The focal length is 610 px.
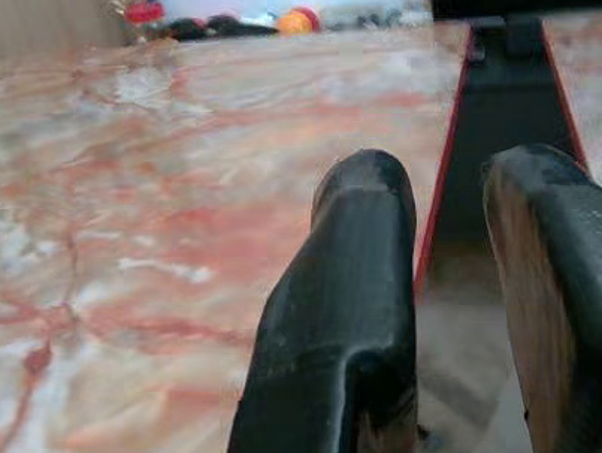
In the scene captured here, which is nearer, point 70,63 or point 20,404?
point 20,404

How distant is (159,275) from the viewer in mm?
392

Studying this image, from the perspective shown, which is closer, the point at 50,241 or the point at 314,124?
the point at 50,241

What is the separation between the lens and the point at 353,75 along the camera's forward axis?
728mm

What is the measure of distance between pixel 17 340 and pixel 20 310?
0.030m

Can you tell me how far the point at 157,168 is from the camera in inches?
21.50

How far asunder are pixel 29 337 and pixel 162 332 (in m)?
0.077

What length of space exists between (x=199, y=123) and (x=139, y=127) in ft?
0.226

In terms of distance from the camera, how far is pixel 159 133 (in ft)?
2.066

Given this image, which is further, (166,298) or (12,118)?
(12,118)

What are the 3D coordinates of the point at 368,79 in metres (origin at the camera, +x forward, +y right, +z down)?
(0.698, 0.079, -0.173)

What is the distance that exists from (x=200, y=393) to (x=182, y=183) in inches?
9.66

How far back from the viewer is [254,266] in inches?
15.06

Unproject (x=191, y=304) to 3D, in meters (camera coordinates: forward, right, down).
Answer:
(0.359, -0.062, 0.044)

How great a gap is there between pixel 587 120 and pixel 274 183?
28.6cm

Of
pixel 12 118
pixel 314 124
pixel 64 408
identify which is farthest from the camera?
pixel 12 118

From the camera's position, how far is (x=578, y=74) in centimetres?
63.4

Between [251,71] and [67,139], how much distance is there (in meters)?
0.265

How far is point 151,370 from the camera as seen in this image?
12.48 inches

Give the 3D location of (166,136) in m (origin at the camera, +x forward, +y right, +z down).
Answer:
(0.617, -0.134, -0.091)

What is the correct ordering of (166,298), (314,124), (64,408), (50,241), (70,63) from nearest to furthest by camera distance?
(64,408) → (166,298) → (50,241) → (314,124) → (70,63)

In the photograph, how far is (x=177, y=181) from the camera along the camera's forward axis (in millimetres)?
514

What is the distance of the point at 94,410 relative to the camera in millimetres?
299
